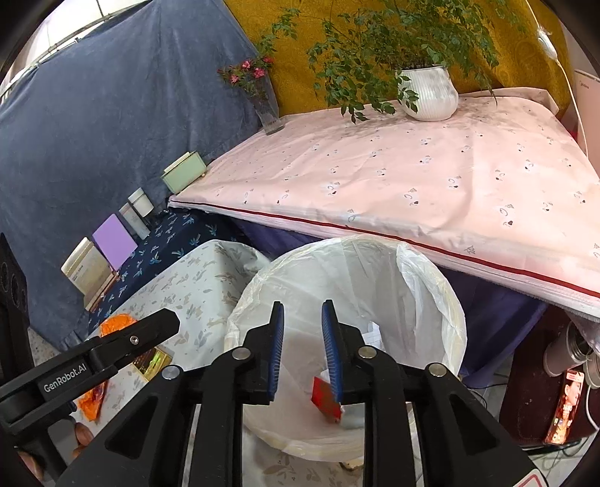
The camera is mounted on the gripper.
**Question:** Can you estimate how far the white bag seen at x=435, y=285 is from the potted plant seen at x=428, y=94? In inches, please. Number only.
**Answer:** 17.5

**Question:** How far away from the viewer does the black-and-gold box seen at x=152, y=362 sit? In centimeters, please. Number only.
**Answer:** 26.0

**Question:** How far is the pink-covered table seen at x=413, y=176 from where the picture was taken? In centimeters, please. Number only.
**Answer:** 29.1

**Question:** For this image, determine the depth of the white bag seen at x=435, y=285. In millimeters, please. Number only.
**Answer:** 189

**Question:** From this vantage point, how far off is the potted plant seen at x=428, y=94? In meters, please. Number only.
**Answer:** 0.366

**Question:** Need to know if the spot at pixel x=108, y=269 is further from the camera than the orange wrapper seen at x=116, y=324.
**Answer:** yes

